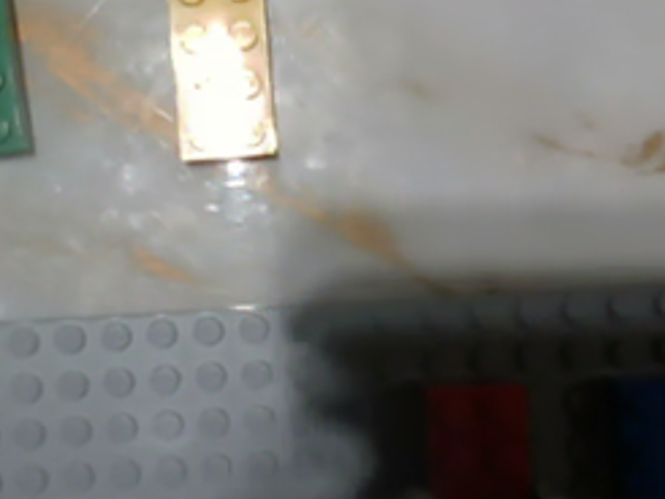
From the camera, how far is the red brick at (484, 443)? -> 21.0 cm
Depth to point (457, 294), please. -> 21.7 cm
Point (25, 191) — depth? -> 21.2 cm
